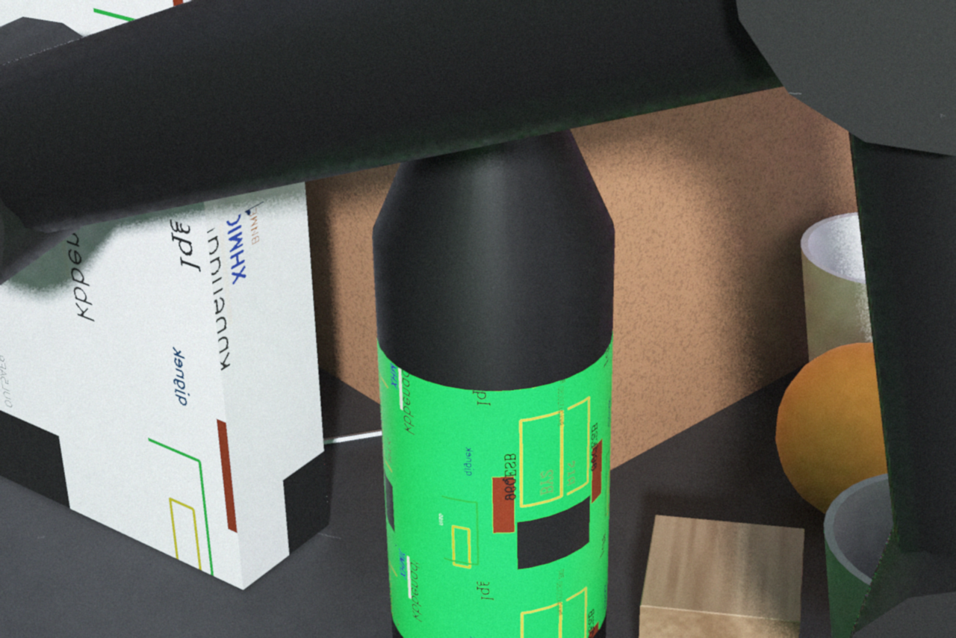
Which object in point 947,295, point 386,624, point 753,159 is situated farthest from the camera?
point 753,159

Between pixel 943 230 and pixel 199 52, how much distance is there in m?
0.197

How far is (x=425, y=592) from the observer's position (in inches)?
23.19

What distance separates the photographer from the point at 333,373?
2.763 ft

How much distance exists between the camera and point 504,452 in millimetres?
552

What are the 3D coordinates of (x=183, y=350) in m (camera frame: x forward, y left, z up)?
(0.659, 0.109, -0.012)

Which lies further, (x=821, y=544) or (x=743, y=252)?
(x=743, y=252)

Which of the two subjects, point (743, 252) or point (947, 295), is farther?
point (743, 252)

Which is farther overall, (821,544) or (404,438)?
(821,544)

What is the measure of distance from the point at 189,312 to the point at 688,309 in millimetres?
229

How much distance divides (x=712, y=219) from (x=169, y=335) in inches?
9.37

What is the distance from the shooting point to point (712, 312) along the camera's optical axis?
2.554 ft

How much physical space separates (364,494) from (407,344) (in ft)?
0.731

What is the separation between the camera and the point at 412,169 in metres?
0.534

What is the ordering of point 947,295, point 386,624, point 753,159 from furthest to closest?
1. point 753,159
2. point 386,624
3. point 947,295

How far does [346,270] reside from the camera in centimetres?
80.2

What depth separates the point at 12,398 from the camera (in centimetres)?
74.1

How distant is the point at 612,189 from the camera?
2.305 ft

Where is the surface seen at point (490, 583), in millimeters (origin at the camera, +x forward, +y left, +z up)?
(576, -4, -86)

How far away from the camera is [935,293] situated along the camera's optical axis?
1.058 feet

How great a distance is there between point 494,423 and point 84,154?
152 millimetres

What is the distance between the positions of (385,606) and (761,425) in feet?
0.676

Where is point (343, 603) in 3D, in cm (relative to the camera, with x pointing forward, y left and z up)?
(69.2, 5.2, -11.1)
